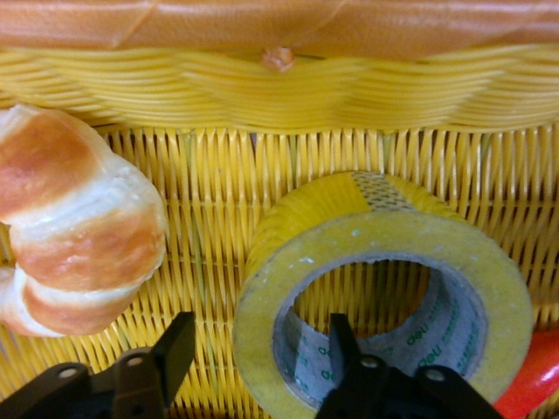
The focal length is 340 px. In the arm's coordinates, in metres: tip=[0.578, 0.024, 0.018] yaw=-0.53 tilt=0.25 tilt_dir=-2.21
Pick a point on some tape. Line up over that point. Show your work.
Tape: pixel (384, 288)
Going straight down, the gripper lands at: (261, 341)
Gap right in the image ≈ 0.064 m
Gap up in the image ≈ 0.017 m
Image right, in the arm's axes = (cos(yaw), sin(yaw)) = (cos(-0.53), sin(-0.53)) = (0.863, -0.506)
Image up, in the arm's axes = (-sin(yaw), cos(yaw)) = (0.506, 0.863)
Move = gap right × image right + gap up × image up = 0.064 × (0.863, -0.506) + 0.017 × (0.506, 0.863) = (0.064, -0.018) m
Goal = tip + move = (0.578, 0.024) + (0.064, -0.018) = (0.642, 0.006) m
Distance to move = √(0.064² + (-0.018)²) = 0.066 m
Lined up before the move (within 0.02 m)? 0.066 ≥ 0.02, so no
